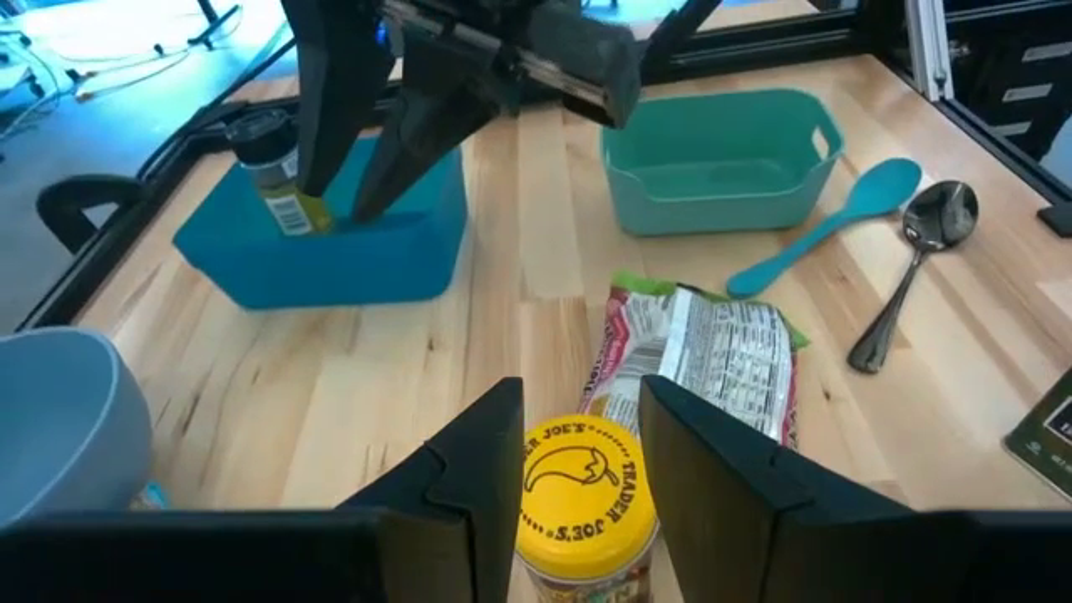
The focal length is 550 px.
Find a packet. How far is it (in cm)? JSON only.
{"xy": [697, 337], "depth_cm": 27.8}
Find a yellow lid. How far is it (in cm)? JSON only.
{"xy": [587, 526], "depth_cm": 14.8}
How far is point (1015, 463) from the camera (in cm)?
24.8
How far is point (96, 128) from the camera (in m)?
2.924
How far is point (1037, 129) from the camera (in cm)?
59.3
